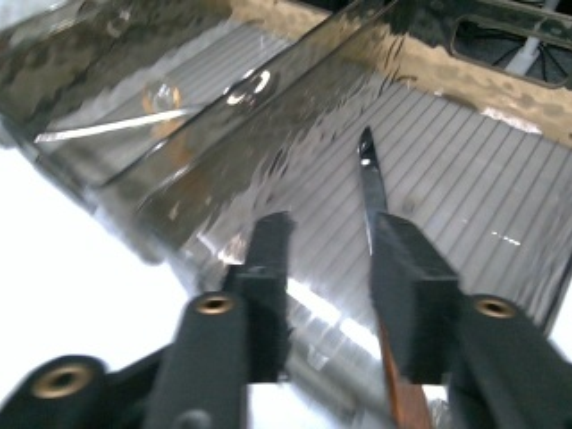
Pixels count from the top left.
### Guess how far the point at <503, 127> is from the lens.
About 28.3 centimeters.

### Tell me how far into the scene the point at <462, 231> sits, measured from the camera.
About 23.4 centimeters.

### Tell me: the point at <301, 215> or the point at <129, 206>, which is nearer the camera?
The point at <129, 206>.

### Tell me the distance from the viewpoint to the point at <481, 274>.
About 21.6 centimeters.

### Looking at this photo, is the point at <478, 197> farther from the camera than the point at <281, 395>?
Yes.

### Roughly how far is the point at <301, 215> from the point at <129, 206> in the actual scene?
About 10.4 centimeters.

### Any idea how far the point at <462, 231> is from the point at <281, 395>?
About 14.1 centimeters.

